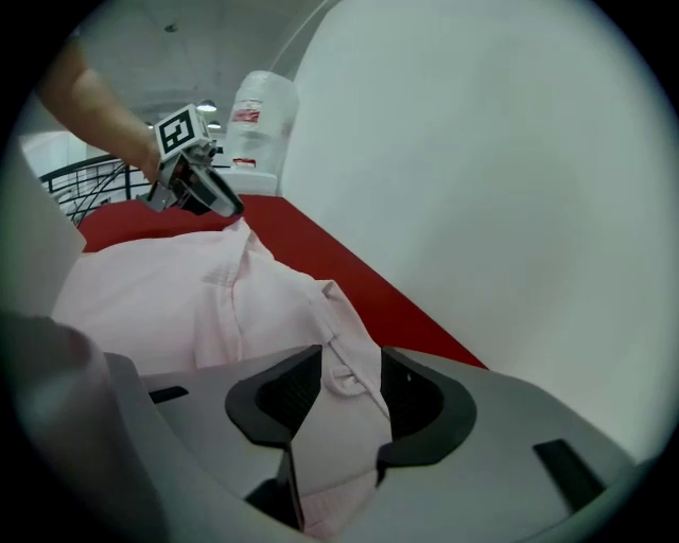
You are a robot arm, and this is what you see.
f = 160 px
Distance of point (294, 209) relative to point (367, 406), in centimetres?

58 cm

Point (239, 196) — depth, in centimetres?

Roughly 53 cm from the viewpoint.

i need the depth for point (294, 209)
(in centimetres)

Point (294, 209) sits about 54 cm away.

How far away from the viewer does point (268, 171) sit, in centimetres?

Approximately 63 cm.

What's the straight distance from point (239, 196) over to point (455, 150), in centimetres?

About 68 cm apart.

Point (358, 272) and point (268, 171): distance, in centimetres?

Approximately 68 cm.

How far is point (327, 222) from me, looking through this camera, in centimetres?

The depth is 43 cm.

